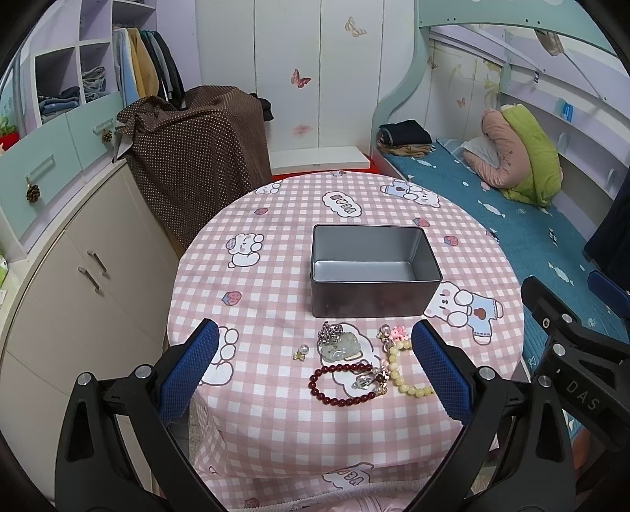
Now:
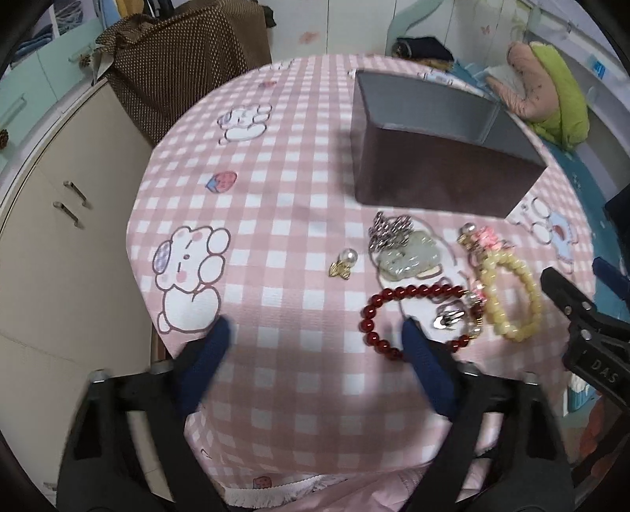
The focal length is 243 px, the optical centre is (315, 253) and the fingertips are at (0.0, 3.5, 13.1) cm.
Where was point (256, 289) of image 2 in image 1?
[253, 364]
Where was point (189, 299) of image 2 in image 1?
[214, 368]
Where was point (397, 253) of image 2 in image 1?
[332, 346]
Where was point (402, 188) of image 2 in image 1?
[342, 306]
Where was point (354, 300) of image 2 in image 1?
[306, 372]
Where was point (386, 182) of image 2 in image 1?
[331, 303]
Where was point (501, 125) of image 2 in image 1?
[423, 248]
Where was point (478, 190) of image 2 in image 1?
[399, 301]
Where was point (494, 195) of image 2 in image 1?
[411, 303]
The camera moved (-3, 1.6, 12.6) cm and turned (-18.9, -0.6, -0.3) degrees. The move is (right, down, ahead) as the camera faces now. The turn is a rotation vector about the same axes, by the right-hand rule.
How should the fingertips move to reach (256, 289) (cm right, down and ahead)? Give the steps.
Same point in image 1: (253, 364)
Lens distortion: too large to triangulate
Depth by eye ~ 14.2 cm
Right of the camera = (x - centre x) * depth / focal length = (256 - 315) * 14.2 / 243 = -3.4 cm
Down from the camera = (y - centre y) * depth / focal length = (289 - 253) * 14.2 / 243 = 2.1 cm
Offset = (right, down, depth) - fingertips = (-3.4, 2.1, 14.2) - (0.0, 3.5, 13.1) = (-3.4, -1.4, 1.1) cm
Between the fingers? maybe
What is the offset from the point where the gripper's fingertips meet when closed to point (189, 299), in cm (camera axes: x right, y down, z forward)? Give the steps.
Same point in image 1: (214, 368)
Lens distortion: too large to triangulate
Depth by eye ~ 13.9 cm
Right of the camera ~ -8.1 cm
Down from the camera ~ 3.0 cm
Offset = (right, down, depth) - fingertips = (-8.1, 3.0, 13.9) - (0.0, 3.5, 13.1) = (-8.1, -0.5, 0.8) cm
Between the fingers? no
